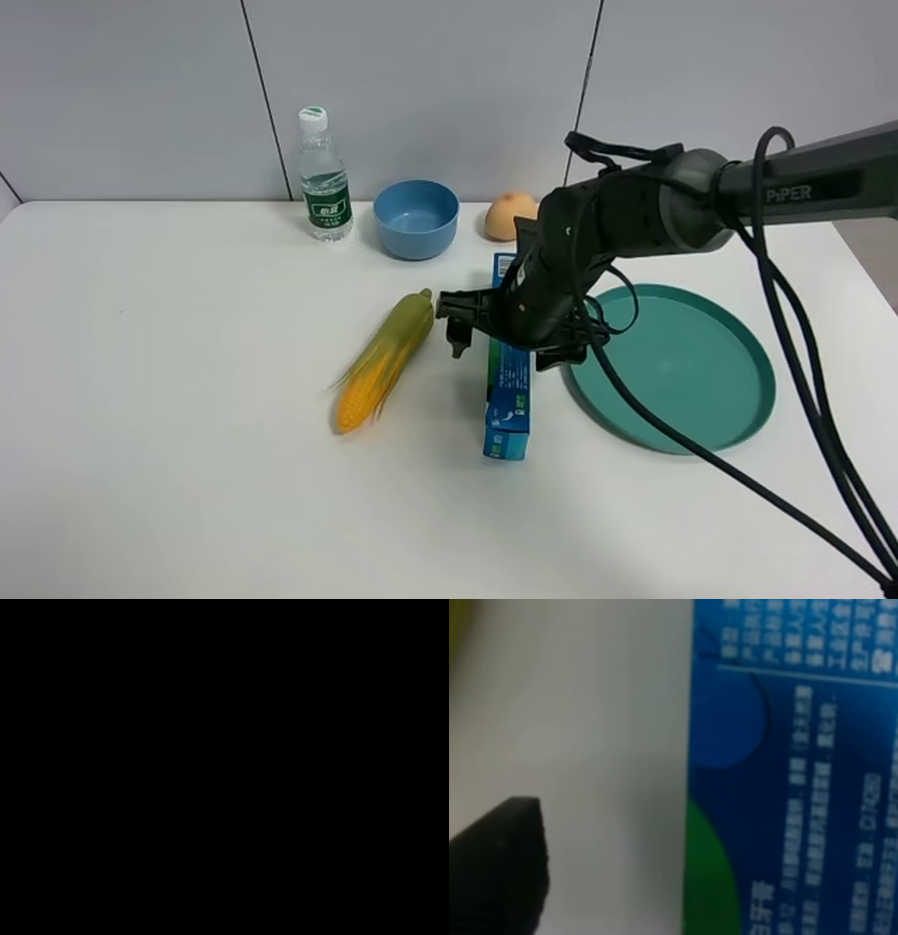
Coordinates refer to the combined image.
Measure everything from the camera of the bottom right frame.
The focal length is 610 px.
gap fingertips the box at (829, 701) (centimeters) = 4
